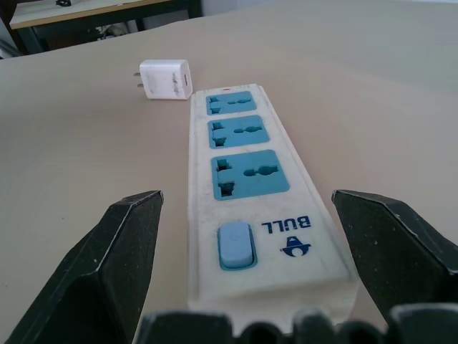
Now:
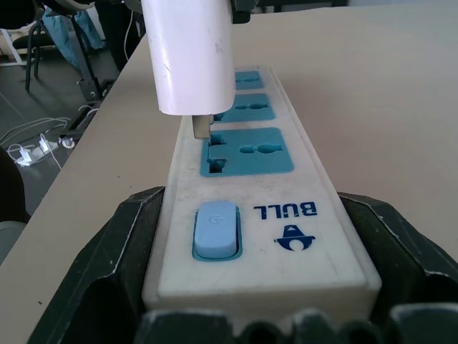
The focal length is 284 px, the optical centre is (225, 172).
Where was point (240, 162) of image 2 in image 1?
moved
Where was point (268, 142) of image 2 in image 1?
moved
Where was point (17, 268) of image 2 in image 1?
out of view
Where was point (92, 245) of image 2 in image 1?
on the gripper
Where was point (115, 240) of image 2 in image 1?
on the gripper
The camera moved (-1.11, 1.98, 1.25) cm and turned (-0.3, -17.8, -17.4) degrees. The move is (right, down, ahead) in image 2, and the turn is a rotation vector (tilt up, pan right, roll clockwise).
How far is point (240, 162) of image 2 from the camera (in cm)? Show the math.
Same point in image 1: it moved, so can't triangulate
Estimated depth ≈ 10.2 cm
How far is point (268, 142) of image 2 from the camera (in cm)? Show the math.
Same point in image 1: it moved, so can't triangulate
Estimated depth ≈ 11.2 cm
